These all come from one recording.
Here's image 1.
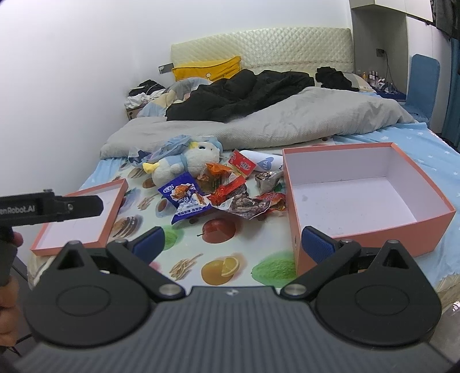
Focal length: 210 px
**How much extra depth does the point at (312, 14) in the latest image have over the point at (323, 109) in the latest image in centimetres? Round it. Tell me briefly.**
Around 72 cm deeper.

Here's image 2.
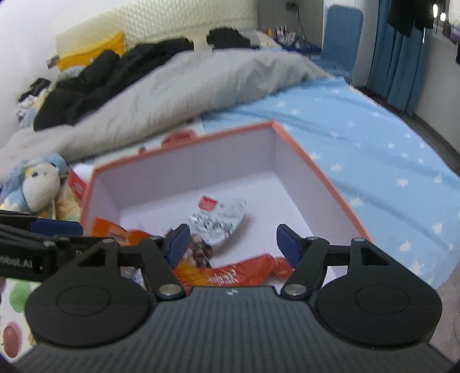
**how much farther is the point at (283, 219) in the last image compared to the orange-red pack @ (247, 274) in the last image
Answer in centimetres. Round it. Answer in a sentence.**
The point at (283, 219) in the last image is farther by 10 cm.

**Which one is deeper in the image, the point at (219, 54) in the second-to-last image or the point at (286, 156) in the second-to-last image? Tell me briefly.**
The point at (219, 54) in the second-to-last image, I'd say.

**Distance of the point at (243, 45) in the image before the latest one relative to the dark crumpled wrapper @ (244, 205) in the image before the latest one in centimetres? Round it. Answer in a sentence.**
It comes to 183 cm.

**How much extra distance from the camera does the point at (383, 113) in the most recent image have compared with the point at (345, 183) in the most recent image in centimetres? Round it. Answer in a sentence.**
It's 21 cm farther away.

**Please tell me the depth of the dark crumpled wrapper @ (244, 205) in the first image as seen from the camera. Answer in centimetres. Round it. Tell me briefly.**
48 cm, roughly.

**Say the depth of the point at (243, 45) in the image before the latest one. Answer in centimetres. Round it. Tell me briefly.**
Approximately 175 cm.

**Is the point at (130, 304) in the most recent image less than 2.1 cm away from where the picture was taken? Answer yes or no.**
no

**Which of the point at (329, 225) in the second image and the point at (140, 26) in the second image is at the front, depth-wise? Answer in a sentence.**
The point at (329, 225) in the second image is closer to the camera.

